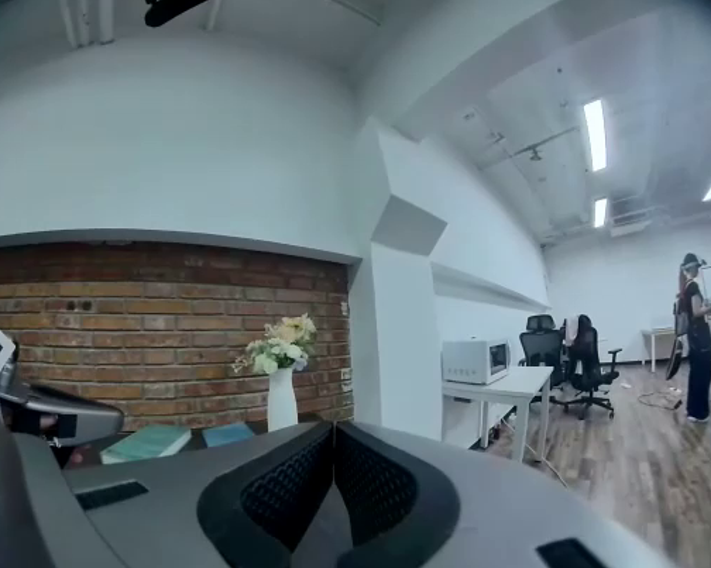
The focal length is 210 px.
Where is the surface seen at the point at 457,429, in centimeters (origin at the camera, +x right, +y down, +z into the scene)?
(71.3, 94.4, 116.7)

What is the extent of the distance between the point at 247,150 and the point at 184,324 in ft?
2.116

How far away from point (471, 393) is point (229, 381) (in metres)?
1.086

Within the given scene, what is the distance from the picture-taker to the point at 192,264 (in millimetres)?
592

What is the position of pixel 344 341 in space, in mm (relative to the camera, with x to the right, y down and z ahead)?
(-43, 240, 862)

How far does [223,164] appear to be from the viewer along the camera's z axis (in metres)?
0.610

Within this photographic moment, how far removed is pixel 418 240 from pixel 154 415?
1.175 meters

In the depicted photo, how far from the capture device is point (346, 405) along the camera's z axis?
0.796 m

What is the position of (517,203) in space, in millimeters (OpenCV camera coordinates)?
(2299, -1207, 2682)

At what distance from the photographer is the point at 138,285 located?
476mm

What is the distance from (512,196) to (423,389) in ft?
9.911

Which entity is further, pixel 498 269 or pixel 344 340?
pixel 498 269

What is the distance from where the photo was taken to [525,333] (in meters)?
1.969

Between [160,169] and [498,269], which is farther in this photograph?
[498,269]

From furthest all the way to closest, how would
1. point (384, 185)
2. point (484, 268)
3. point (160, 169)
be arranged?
1. point (484, 268)
2. point (384, 185)
3. point (160, 169)

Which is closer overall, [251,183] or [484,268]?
[251,183]

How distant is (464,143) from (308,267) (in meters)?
2.021

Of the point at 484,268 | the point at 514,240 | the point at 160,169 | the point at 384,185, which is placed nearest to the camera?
the point at 160,169

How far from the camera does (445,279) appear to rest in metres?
1.328

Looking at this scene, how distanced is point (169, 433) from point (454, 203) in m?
1.883

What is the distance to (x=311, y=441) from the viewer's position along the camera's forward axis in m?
0.077

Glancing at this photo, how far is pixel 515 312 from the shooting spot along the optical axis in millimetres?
2211

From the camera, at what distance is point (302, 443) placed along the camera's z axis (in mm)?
74
